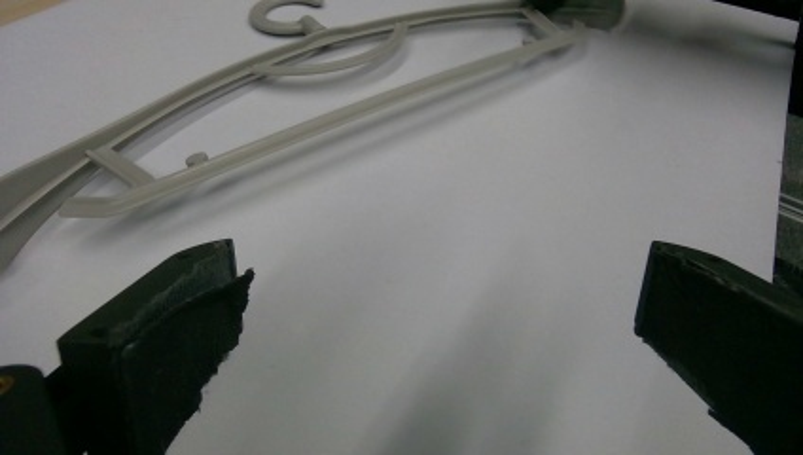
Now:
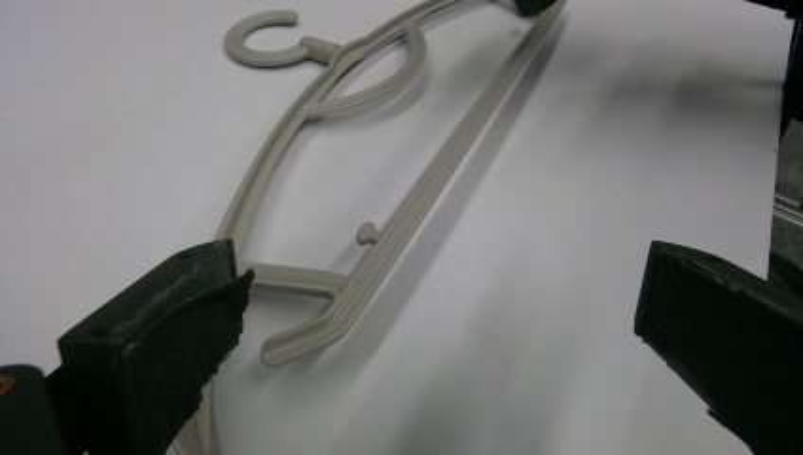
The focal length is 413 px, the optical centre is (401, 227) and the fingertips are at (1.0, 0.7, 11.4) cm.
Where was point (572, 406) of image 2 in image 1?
[568, 408]
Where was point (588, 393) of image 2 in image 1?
[583, 395]
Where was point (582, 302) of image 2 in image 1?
[578, 302]
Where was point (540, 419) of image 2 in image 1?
[535, 420]
